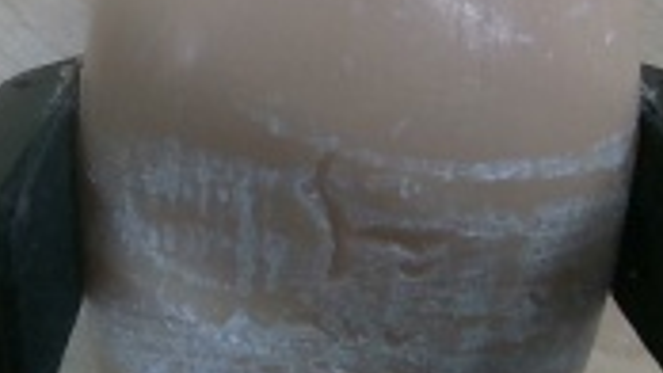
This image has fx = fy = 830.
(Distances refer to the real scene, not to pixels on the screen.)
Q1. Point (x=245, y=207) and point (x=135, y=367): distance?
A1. Approximately 23 mm

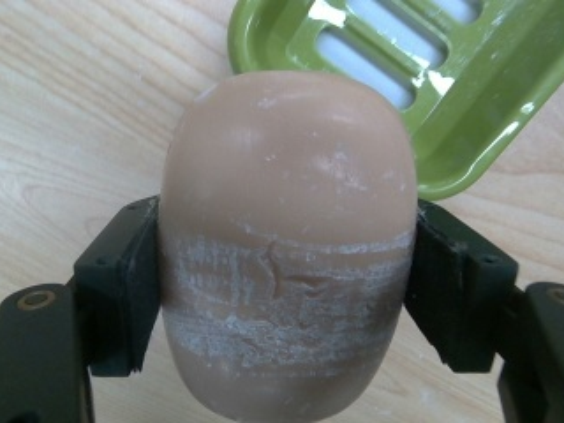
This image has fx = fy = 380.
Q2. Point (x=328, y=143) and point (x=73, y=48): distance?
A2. Approximately 125 mm

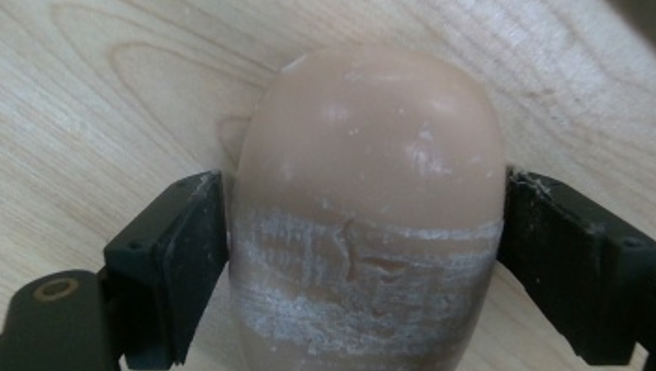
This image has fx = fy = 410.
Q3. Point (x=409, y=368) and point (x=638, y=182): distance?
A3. Approximately 73 mm

